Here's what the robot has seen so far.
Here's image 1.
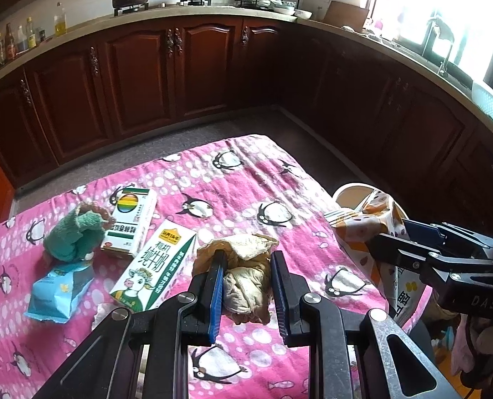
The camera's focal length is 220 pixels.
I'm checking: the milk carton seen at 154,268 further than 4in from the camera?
Yes
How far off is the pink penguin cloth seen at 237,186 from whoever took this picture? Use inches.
~14.0in
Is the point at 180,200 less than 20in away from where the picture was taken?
Yes
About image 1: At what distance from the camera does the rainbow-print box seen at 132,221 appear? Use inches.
~10.3in
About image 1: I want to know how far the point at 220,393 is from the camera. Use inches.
~6.2in
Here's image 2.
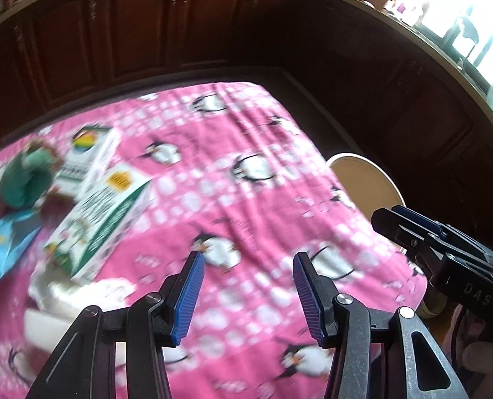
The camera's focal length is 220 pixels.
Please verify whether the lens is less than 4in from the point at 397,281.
No
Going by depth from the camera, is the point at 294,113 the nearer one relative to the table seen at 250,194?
No
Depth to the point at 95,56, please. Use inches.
~28.9in
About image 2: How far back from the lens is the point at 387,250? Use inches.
~9.0in
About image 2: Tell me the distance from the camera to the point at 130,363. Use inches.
~1.7in
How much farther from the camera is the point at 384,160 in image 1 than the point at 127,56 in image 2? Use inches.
7.3in
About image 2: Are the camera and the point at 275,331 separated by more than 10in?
No
